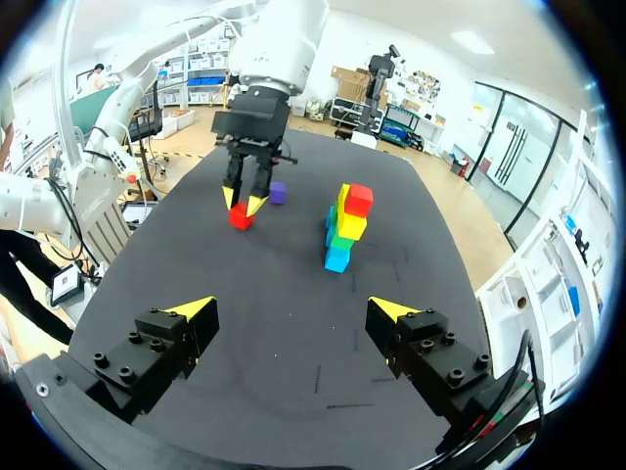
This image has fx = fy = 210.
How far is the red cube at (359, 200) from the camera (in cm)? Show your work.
Real size ~ 3.5 cm
Endpoints: (346, 196), (372, 205)
Size in the image = sqrt((372 - 346)**2 + (205 - 196)**2) = 28 px
Depth = focal length * real size / size in the image = 210 * 3.5 / 28 = 26.2 cm
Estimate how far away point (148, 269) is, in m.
0.24
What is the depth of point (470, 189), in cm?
295.6
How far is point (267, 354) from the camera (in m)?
0.20
